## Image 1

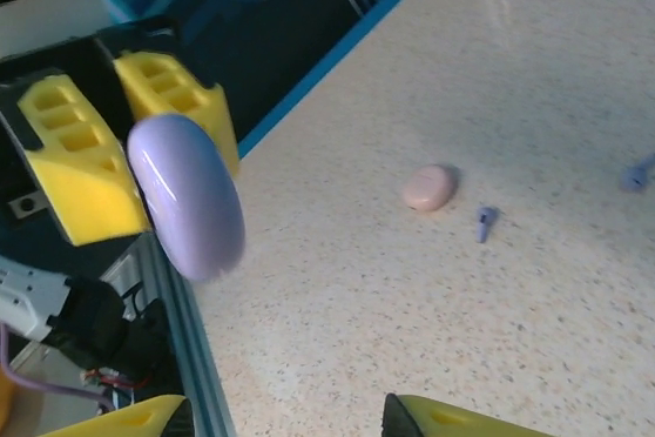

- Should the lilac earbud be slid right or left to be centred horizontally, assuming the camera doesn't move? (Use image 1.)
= left
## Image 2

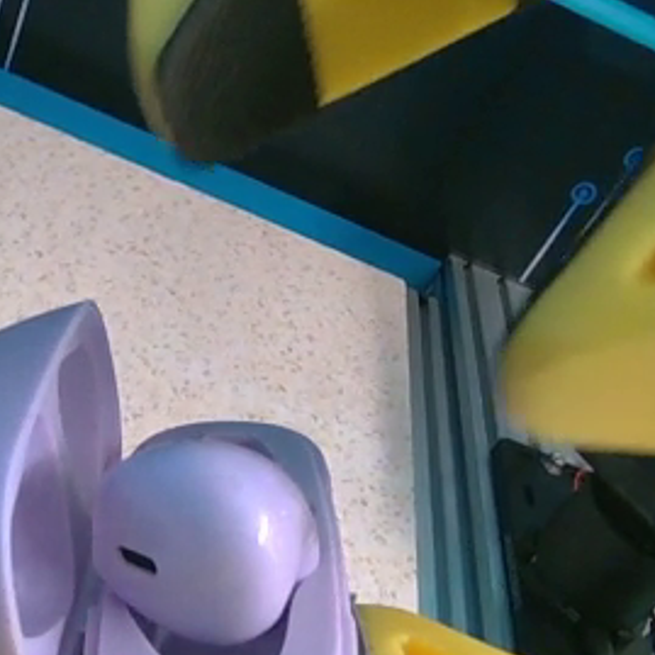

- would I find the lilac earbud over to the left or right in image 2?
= left
